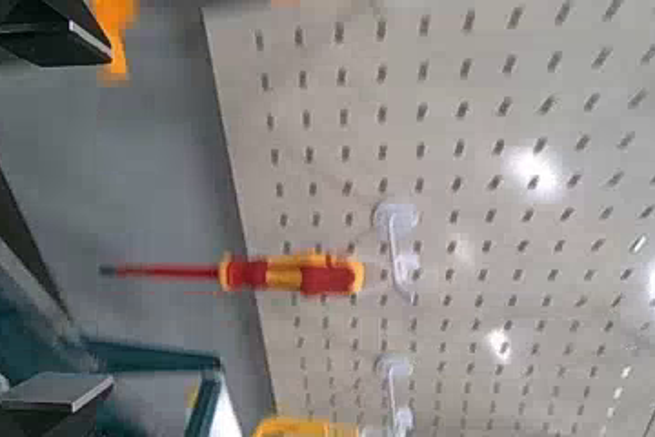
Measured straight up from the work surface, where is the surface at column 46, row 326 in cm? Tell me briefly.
Its height is 14.5 cm.
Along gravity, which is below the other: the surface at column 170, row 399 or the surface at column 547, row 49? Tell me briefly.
It's the surface at column 170, row 399.
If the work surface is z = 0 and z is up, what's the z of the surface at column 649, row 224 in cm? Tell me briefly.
It's 2.1 cm up.
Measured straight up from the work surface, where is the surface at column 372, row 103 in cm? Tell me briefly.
It's 2.3 cm up.
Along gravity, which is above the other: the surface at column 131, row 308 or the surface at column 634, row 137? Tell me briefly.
The surface at column 634, row 137 is higher.
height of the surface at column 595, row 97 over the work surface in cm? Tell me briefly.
Its height is 2.1 cm.
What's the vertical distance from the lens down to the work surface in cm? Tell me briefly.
It's 32.9 cm up.
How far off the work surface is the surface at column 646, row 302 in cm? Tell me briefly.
It's 2.1 cm up.
